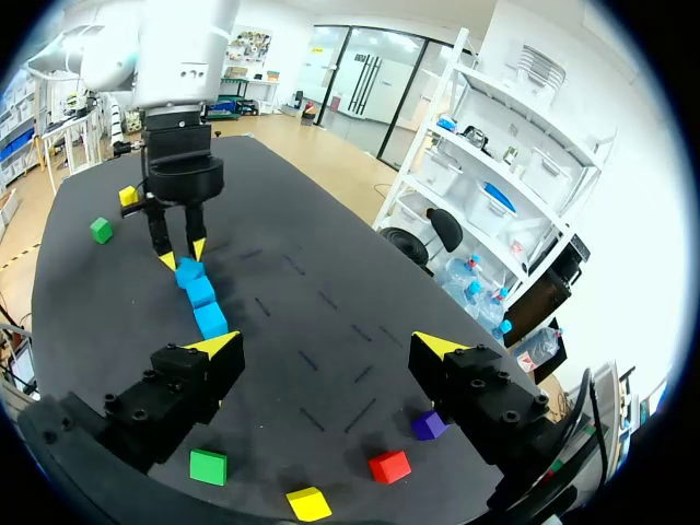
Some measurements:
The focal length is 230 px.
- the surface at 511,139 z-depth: 1177mm
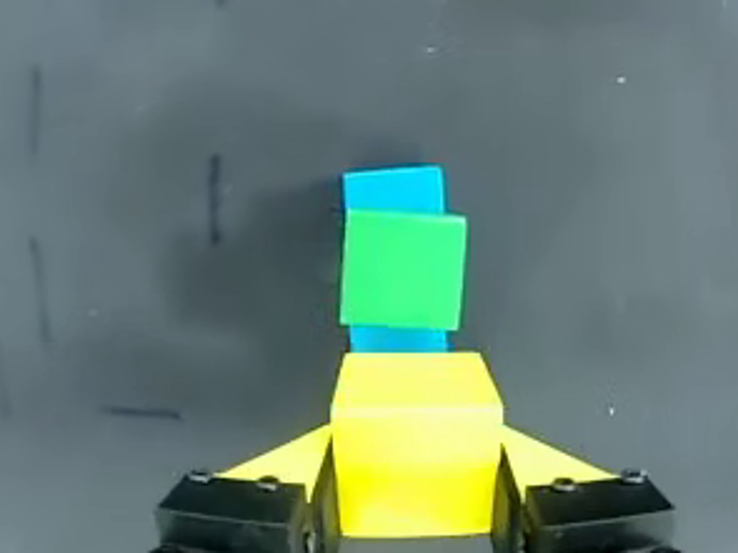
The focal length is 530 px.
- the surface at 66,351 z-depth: 198mm
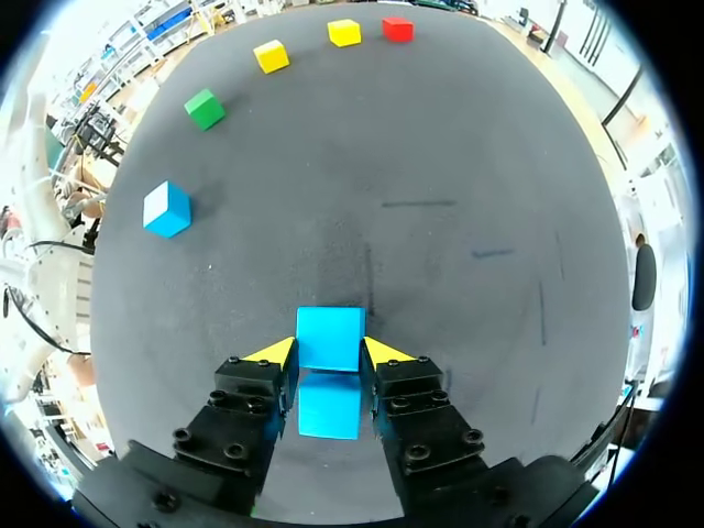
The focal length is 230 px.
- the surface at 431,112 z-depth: 160mm
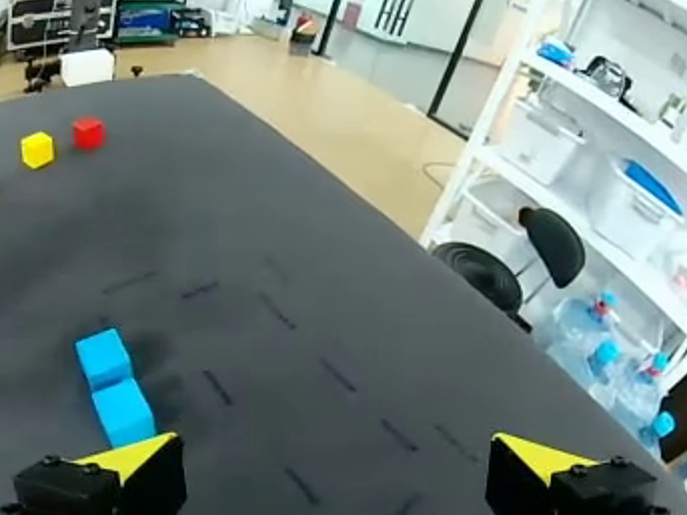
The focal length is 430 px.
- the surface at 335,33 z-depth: 3608mm
